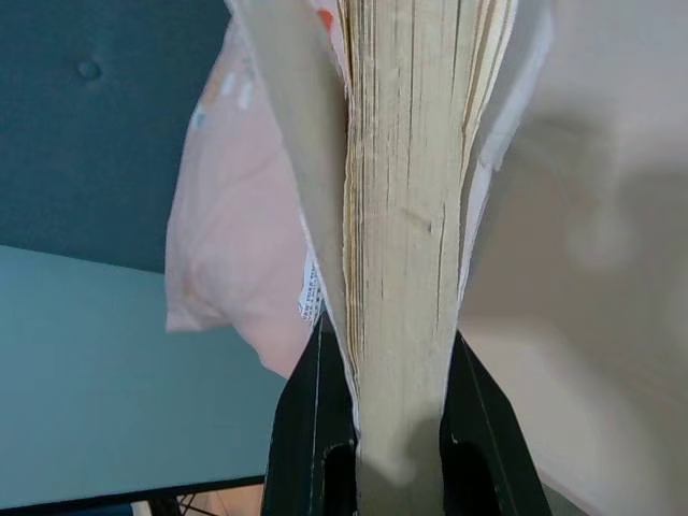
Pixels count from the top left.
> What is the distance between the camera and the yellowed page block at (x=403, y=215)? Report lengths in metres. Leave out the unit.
0.072
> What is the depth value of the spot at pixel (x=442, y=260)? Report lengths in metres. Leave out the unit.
0.072
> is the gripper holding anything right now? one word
Yes
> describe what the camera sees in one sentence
A black two-jaw gripper holds a thick book with worn page edges, with a pale pink pillow-like item, blue-green surfaces and a shadowed pale surface behind it.
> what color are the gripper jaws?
The jaws are black.
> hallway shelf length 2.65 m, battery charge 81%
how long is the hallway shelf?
2.65 m
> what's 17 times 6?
17 times 6 is 102.
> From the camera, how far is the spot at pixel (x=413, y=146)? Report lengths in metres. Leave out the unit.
0.073
